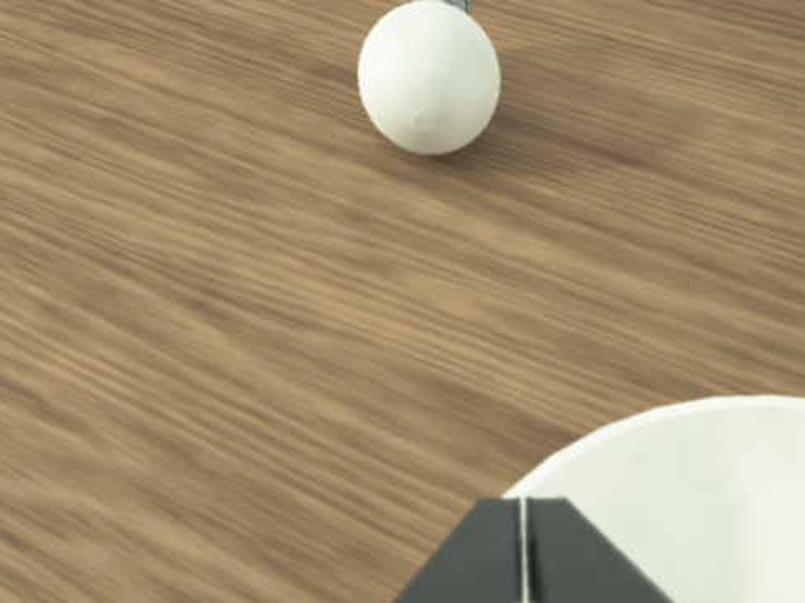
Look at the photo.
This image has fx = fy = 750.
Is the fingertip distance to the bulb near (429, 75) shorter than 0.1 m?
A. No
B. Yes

A

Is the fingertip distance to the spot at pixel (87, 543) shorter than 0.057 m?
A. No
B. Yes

A

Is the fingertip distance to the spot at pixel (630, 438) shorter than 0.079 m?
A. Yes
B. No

A

